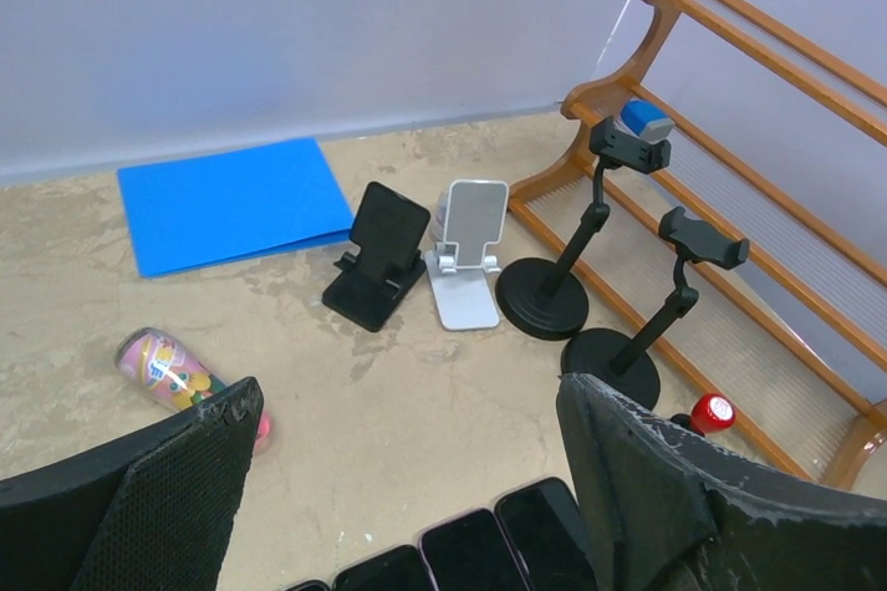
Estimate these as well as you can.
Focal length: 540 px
| the black stand near (x=365, y=293) distance (gripper tips) | 16.4 inches |
| the phone near (x=538, y=510) distance (gripper tips) | 14.3 inches |
